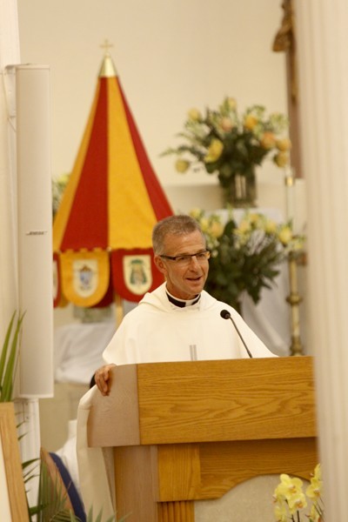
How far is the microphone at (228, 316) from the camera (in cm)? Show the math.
Opposite edges: (220, 311), (252, 357)
True size across the view ~ 24.0 cm
Size in the image = sqrt((252 - 220)**2 + (357 - 311)**2) = 56 px
Focal length ~ 2190 px
Depth = focal length * true size / size in the image = 2190 * 24.0 / 56 = 938.6 cm
